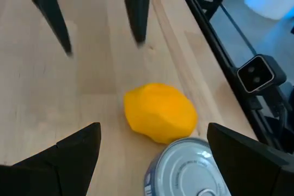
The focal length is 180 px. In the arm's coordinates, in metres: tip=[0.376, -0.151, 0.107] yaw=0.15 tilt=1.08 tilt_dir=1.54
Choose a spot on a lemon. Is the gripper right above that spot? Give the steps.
Lemon: at (160, 111)
Where the gripper would land: (118, 174)
Gap right in the picture: about 0.028 m
Gap up in the picture: about 0.050 m
Picture right, in the arm's axes = (cos(yaw), sin(yaw)) = (cos(0.15), sin(0.15)) = (0.989, 0.149)
Picture up, in the arm's axes = (-sin(yaw), cos(yaw)) = (-0.149, 0.989)
Move = gap right * picture right + gap up * picture up = 0.028 * (0.989, 0.149) + 0.050 * (-0.149, 0.989) = (0.020, 0.054) m
Target = tip + move = (0.376, -0.151) + (0.020, 0.054) = (0.396, -0.097) m
Length of the move = sqrt(0.020^2 + 0.054^2) = 0.058 m
Lined up (within 0.02 m)? 0.058 >= 0.02, so no
